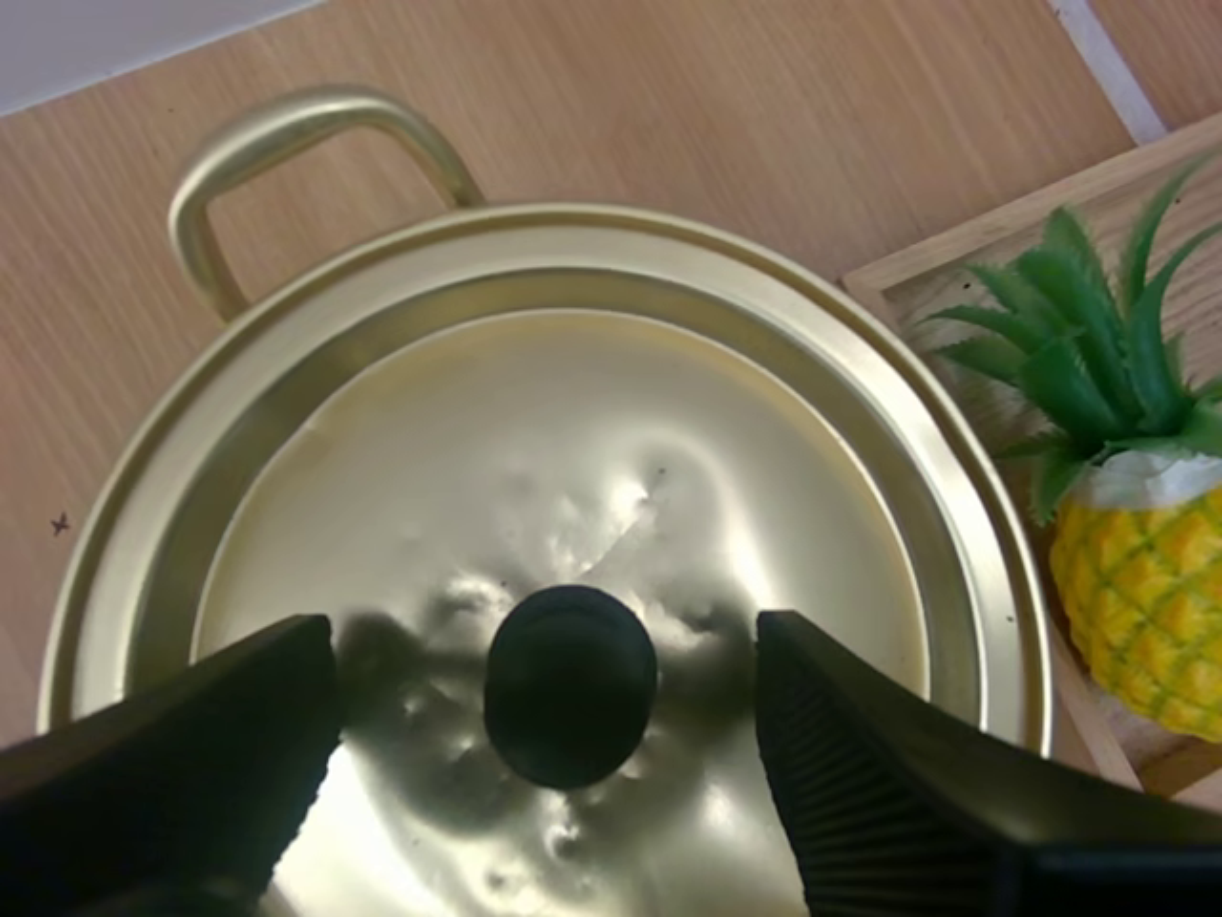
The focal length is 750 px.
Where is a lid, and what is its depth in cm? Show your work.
Location: (503, 405)
Edges: (75, 560), (1030, 560)
Size in pixels = 1030 - 75 = 955 px
True size ≈ 16.9 cm
Depth = focal length · true size / size in pixels = 750 · 16.9 / 955 = 13.3 cm
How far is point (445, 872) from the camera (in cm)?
12.4
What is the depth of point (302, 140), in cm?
12.4
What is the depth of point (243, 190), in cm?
21.3
